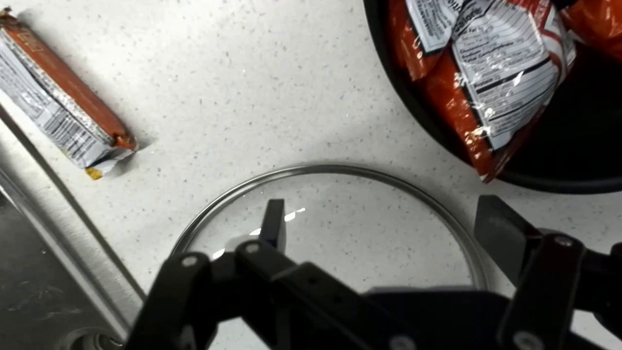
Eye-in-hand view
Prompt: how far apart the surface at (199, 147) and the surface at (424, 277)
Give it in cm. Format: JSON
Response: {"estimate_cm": 21.4}

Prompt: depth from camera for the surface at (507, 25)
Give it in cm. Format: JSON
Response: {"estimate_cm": 19.2}

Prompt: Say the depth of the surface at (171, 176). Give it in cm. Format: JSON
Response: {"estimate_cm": 27.9}

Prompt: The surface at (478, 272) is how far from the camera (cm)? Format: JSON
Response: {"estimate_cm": 29.9}

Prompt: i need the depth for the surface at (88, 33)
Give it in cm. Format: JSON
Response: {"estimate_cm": 25.0}

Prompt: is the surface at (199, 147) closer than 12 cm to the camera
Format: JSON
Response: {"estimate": false}

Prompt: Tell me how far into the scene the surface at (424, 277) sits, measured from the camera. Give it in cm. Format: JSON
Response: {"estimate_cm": 30.2}

